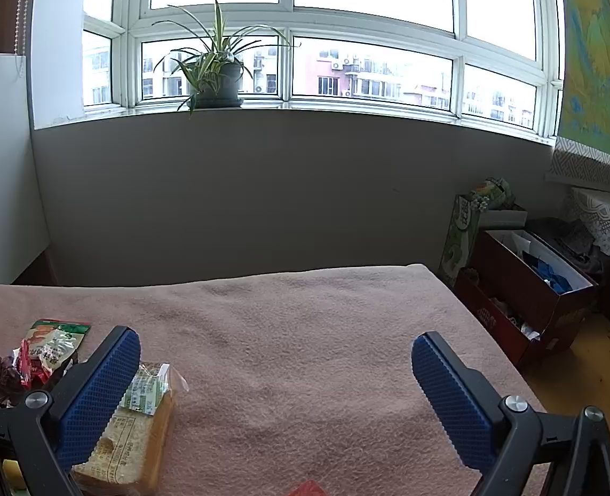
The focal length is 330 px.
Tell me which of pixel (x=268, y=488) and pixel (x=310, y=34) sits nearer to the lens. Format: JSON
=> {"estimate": "pixel (x=268, y=488)"}
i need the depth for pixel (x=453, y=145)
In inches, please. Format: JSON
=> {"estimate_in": 30.3}
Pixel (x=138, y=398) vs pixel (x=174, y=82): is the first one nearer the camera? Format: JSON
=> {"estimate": true}
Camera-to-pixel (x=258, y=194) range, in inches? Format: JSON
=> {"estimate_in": 29.5}
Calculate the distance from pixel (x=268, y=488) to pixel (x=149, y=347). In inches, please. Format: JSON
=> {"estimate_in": 6.9}
